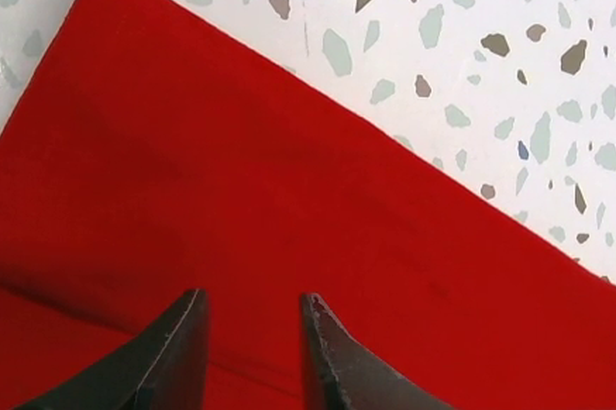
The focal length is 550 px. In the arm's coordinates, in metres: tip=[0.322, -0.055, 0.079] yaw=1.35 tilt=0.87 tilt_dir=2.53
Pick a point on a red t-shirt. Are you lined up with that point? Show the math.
Red t-shirt: pixel (245, 179)
Going straight down, the gripper lands at: (186, 266)
Error right in the picture ≈ 0.024 m
Error up in the picture ≈ 0.033 m
Picture right, in the arm's axes = (cos(yaw), sin(yaw)) = (cos(1.35), sin(1.35)) = (0.219, 0.976)
Picture up, in the arm's axes = (-sin(yaw), cos(yaw)) = (-0.976, 0.219)
Move = error right × picture right + error up × picture up = 0.024 × (0.219, 0.976) + 0.033 × (-0.976, 0.219) = (-0.027, 0.031) m
New position = tip + move = (0.322, -0.055) + (-0.027, 0.031) = (0.295, -0.024) m
Distance to move = √((-0.027)² + 0.031²) = 0.041 m
Lined up (within 0.02 m)? 0.041 ≥ 0.02, so no
